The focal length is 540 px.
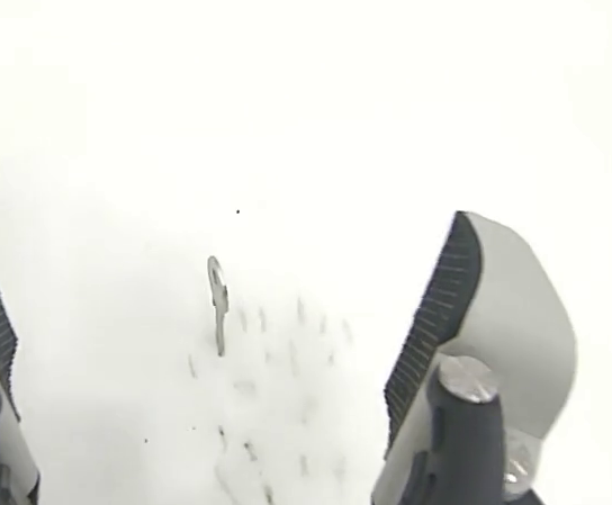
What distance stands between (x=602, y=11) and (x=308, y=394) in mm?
234

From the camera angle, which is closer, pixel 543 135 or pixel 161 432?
pixel 161 432

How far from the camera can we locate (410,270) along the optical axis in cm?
21.3

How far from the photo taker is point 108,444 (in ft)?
0.55

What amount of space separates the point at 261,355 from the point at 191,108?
0.328 ft

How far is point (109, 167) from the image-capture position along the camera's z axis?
0.19 metres

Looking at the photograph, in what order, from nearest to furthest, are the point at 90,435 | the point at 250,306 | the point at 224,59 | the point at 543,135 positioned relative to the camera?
the point at 90,435 → the point at 250,306 → the point at 224,59 → the point at 543,135

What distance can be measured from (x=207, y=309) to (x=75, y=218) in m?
0.06

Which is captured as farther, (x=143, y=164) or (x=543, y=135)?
(x=543, y=135)

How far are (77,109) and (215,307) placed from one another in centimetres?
9.5

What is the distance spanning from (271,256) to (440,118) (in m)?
0.10

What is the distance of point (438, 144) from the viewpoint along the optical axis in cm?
23.4

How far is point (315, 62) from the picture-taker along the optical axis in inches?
9.07

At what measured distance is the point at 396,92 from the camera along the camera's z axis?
23.6 cm

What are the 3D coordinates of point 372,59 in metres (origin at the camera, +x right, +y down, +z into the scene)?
(0.029, -0.083, 0.238)

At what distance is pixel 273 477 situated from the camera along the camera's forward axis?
0.18 m

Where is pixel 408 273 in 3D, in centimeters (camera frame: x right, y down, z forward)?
(3.8, 0.7, 21.3)

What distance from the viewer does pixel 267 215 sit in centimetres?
20.4

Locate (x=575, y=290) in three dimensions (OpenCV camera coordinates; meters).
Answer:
(0.102, 0.014, 0.231)

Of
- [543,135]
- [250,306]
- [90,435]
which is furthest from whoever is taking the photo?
[543,135]

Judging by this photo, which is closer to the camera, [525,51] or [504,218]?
[504,218]

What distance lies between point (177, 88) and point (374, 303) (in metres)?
0.11

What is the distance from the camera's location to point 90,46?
205 mm
